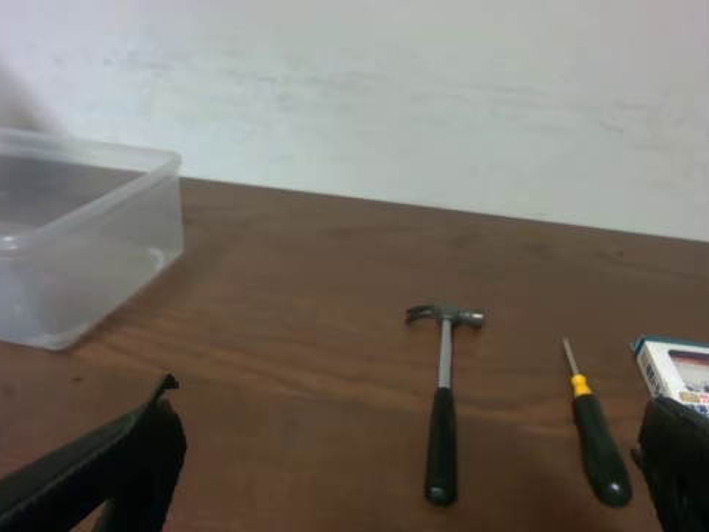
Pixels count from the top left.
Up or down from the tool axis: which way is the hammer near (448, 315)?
To aim directly at the hammer near (448, 315), the end effector must shift, in its own frame, down.
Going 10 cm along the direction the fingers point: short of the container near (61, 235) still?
yes
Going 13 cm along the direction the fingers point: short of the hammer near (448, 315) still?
yes
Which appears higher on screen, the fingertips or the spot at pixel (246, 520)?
The fingertips are higher in the 2D image.
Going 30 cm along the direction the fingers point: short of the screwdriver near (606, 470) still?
no
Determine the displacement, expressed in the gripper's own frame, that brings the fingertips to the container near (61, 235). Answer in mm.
Measured from the fingertips in gripper coordinates, the container near (61, 235) lies 228 mm left, 42 mm down and 219 mm forward.
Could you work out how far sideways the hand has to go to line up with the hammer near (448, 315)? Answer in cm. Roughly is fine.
3 cm right to line up with the hammer near (448, 315).
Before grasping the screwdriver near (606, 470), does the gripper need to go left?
no
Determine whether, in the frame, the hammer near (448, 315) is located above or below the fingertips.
In the frame, the hammer near (448, 315) is above the fingertips.
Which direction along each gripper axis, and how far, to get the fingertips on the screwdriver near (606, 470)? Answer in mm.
Measured from the fingertips in the end effector's frame, the screwdriver near (606, 470) lies 117 mm right, 155 mm down and 133 mm forward.
